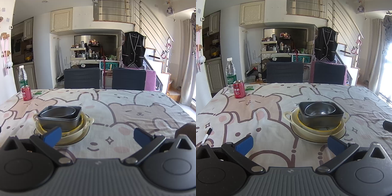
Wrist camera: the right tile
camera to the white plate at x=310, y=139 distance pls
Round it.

30 centimetres

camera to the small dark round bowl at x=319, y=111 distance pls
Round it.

38 centimetres

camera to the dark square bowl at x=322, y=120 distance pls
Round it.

31 centimetres

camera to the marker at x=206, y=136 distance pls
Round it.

31 centimetres

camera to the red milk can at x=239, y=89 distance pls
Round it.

56 centimetres

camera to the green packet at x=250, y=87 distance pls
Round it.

72 centimetres

